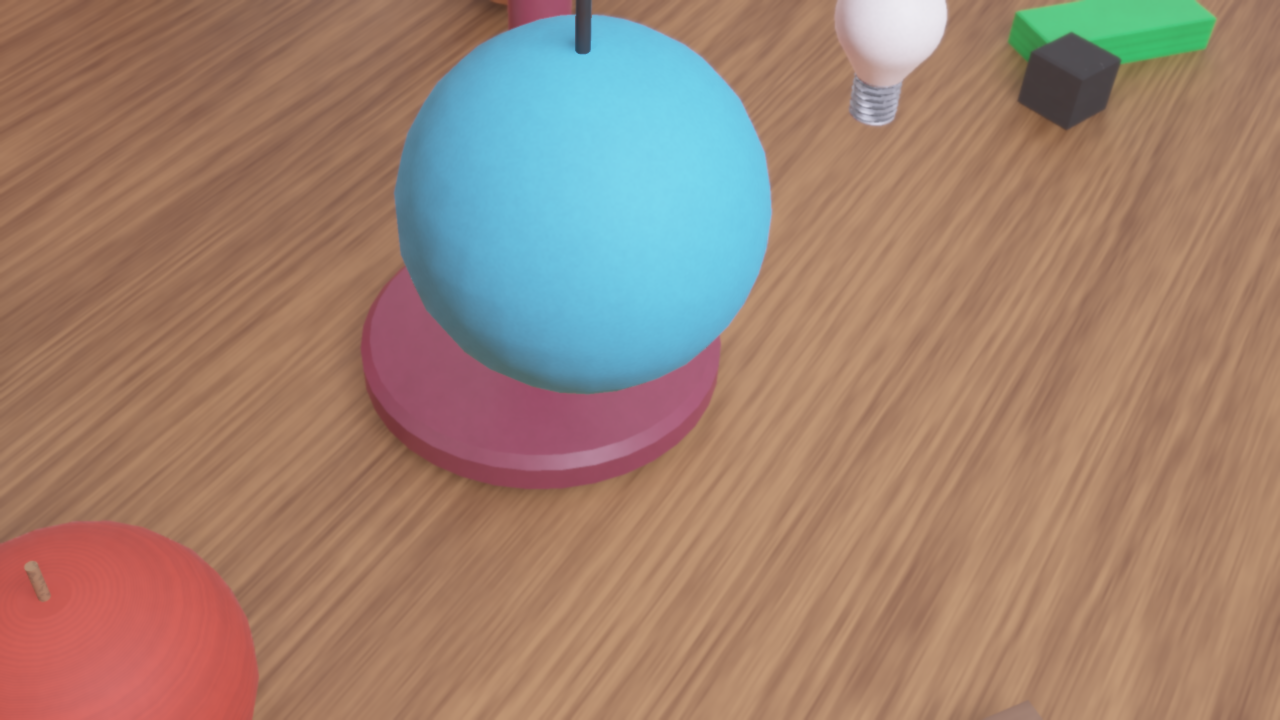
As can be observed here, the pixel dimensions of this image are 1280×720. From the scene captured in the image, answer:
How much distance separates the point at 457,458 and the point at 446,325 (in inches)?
6.08

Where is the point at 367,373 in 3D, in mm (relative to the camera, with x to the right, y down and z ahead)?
(-80, 4, 407)

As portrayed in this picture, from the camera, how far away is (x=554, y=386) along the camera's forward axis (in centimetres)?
23.9

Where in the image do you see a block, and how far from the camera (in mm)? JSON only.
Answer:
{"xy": [1118, 27], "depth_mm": 559}

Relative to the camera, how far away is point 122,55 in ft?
1.776

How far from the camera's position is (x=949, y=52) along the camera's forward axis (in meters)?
0.569

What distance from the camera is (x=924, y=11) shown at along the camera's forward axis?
31.6 centimetres

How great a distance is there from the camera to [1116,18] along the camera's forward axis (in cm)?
56.4

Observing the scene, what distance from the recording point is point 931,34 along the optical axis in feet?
1.047

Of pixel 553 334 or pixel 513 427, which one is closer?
pixel 553 334

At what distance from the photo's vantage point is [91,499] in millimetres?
383

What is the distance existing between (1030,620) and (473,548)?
0.495ft

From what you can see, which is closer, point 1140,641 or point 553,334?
point 553,334

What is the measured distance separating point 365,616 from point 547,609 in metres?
0.047

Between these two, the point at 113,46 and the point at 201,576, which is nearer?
the point at 201,576

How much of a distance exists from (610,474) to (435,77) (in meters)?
0.218

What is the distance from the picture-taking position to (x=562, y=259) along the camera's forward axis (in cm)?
21.6

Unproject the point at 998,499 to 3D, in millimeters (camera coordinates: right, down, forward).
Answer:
(103, 40, 398)

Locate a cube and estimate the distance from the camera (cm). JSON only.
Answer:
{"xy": [1068, 80], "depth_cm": 52.0}
